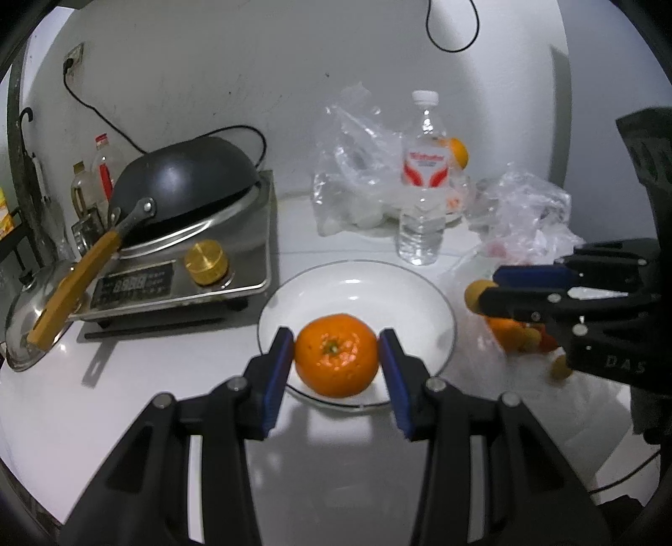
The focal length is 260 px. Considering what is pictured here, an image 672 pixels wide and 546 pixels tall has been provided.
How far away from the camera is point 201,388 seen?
0.648 feet

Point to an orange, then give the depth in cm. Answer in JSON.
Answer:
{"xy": [336, 356], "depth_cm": 10.8}

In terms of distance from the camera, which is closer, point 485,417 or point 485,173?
point 485,417

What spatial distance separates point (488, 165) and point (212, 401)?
2.791 ft

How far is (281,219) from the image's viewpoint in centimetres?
49.8

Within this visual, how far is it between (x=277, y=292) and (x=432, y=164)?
0.224 metres

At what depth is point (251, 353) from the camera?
235 mm

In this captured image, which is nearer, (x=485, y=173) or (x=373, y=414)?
(x=373, y=414)

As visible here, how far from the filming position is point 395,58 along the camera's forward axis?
45.3 cm

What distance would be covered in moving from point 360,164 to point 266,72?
363 millimetres

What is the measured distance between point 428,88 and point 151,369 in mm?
777

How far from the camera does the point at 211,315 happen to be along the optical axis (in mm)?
261

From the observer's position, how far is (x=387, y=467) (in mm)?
138

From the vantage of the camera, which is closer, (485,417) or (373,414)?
(485,417)

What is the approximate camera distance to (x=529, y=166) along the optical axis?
0.650 meters

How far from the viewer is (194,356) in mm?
228

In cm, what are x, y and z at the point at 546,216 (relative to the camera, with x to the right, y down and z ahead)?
(31.3, -8.0, 27.7)

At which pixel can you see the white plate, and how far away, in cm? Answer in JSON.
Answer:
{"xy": [399, 303], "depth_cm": 26.6}

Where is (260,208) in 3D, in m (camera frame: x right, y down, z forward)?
(-0.098, -0.083, 0.325)
